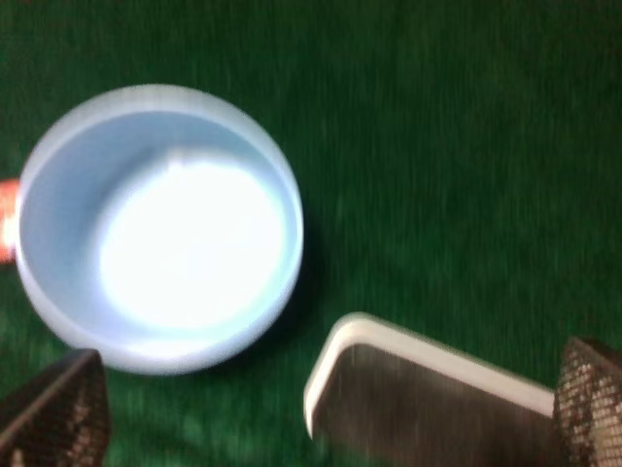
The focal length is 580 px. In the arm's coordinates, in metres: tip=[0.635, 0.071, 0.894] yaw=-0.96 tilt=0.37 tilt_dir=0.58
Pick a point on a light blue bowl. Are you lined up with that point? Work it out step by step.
Light blue bowl: pixel (158, 248)
Spot straight below the gripper: (312, 288)
Gap right in the picture ≈ -0.077 m
Gap up in the picture ≈ 0.021 m
Picture right, in the arm's axes = (cos(yaw), sin(yaw)) = (cos(-0.96), sin(-0.96)) = (0.574, -0.819)
Picture up, in the arm's axes = (-sin(yaw), cos(yaw)) = (0.819, 0.574)
Move = gap right × picture right + gap up × picture up = -0.077 × (0.574, -0.819) + 0.021 × (0.819, 0.574) = (-0.027, 0.075) m
Target = tip + move = (0.635, 0.071) + (-0.027, 0.075) = (0.608, 0.146) m
Length of the move = √((-0.027)² + 0.075²) = 0.080 m
Lined up (within 0.02 m)? 0.080 ≥ 0.02, so no
